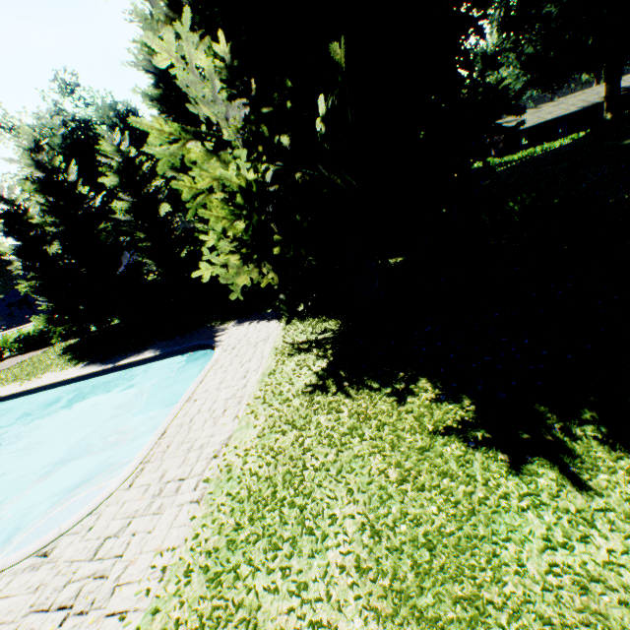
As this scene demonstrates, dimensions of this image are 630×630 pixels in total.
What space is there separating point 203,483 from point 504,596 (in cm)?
532

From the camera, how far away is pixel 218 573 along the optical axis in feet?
15.1

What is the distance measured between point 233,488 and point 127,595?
2037mm

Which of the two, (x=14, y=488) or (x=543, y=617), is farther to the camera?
(x=14, y=488)

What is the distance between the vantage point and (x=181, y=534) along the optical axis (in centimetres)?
551

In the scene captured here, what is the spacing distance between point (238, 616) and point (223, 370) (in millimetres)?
7830

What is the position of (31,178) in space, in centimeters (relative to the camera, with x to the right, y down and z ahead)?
(-1767, -851, 1967)

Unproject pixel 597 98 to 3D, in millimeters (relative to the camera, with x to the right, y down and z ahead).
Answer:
(37855, -29002, 42281)

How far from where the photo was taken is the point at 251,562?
4598mm

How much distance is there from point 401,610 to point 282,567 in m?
1.66

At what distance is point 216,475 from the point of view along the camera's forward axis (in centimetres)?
657

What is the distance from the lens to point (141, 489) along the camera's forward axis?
6883 mm

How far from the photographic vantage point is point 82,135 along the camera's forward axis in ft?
119

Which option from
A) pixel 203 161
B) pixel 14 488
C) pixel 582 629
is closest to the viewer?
pixel 582 629

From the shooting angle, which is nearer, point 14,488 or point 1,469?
point 14,488

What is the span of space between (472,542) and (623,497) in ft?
6.49

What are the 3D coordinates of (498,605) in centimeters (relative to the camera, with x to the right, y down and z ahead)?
(196, 311, 337)

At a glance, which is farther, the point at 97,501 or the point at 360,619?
the point at 97,501

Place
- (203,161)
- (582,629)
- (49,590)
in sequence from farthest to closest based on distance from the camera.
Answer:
(203,161), (49,590), (582,629)

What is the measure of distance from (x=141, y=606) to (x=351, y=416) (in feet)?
14.9

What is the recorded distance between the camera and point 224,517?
5.55m

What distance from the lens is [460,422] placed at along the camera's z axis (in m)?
5.77

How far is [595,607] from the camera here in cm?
317
